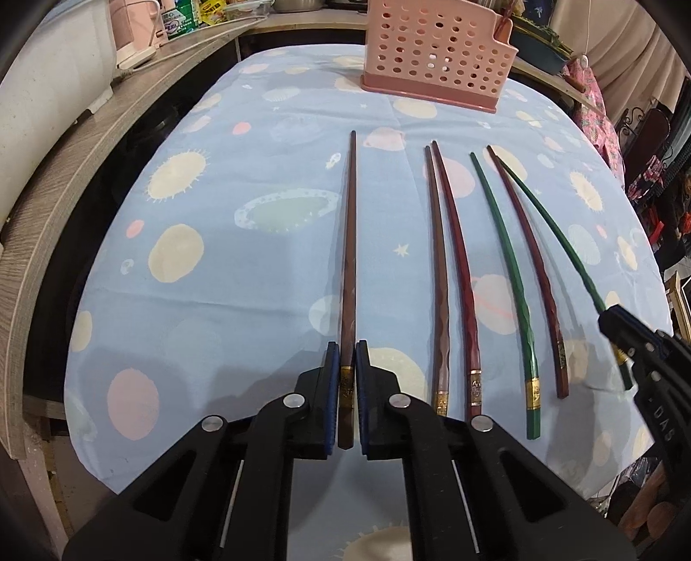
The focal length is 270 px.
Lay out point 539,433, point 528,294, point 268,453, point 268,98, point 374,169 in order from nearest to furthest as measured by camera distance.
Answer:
point 268,453 → point 539,433 → point 528,294 → point 374,169 → point 268,98

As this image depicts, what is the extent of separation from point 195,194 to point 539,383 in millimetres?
281

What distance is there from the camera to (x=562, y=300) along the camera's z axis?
0.154m

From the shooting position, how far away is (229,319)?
14.3cm

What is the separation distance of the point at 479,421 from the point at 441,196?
0.550 ft

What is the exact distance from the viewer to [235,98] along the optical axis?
0.254 meters

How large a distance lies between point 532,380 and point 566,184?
0.784ft

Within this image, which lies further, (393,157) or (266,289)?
(393,157)

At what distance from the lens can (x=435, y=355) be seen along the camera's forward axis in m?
0.137

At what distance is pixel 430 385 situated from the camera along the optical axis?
131 mm

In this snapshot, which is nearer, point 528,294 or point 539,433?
point 539,433

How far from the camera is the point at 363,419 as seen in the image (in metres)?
0.074

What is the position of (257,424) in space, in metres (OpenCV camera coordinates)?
(-0.024, 0.039, 0.062)

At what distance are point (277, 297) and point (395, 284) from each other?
69 millimetres

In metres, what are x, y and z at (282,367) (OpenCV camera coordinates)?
(-0.033, 0.046, 0.133)

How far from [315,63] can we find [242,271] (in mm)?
359

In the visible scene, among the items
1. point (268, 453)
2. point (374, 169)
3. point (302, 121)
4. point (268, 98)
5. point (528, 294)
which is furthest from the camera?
point (268, 98)

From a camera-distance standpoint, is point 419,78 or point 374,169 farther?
point 419,78

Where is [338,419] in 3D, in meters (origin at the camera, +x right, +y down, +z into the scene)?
(-0.004, 0.066, 0.115)

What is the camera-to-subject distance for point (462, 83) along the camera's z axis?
236 millimetres

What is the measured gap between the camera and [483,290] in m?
0.156

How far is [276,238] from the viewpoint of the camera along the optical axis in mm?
166

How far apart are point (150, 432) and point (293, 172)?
20.8cm
